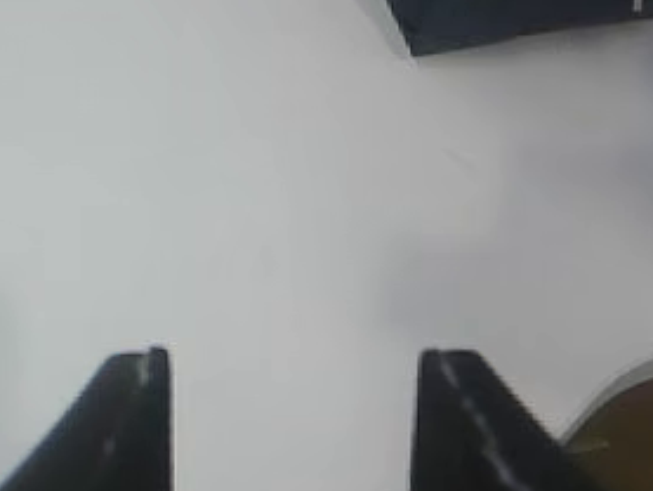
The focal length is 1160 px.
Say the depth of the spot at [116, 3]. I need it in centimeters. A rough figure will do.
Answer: roughly 43 cm
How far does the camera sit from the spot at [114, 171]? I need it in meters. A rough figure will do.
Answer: roughly 0.40 m
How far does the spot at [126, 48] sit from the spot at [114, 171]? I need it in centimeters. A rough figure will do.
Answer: roughly 5 cm
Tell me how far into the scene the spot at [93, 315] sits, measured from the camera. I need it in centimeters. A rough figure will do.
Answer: roughly 37 cm
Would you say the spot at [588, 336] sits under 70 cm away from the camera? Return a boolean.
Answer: true
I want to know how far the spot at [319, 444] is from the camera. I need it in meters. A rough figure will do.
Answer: roughly 0.36 m
